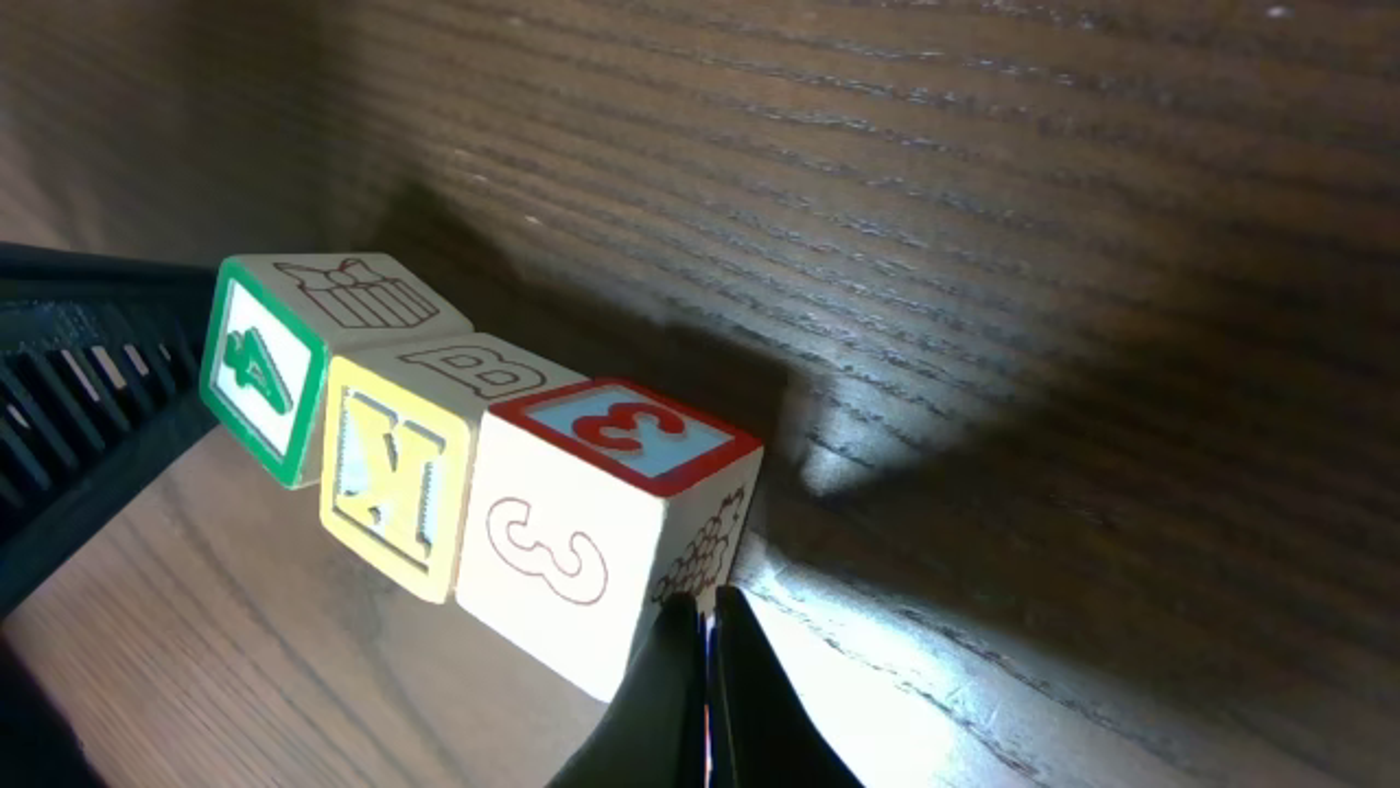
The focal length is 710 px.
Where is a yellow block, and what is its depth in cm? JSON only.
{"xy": [397, 438], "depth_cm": 9.9}
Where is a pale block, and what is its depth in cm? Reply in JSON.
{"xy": [410, 392], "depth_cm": 9.7}
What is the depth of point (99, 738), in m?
0.27
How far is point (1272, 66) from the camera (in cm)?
7.2
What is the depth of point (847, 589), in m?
0.10
